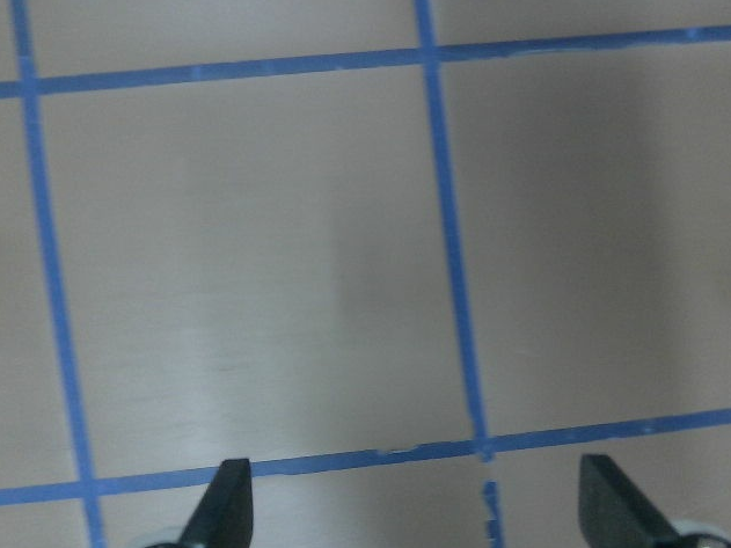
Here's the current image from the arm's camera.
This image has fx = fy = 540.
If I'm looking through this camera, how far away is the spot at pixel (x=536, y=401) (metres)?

Approximately 0.331 metres.

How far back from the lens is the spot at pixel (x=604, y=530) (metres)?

Approximately 0.128 metres.

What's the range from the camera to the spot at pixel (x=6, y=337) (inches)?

Approximately 12.6 inches.

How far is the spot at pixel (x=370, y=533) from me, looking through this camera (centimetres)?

Approximately 32.8 centimetres.

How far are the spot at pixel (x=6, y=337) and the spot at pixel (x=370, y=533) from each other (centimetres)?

Approximately 24.8 centimetres.

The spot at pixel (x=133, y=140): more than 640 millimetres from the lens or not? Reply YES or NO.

NO.

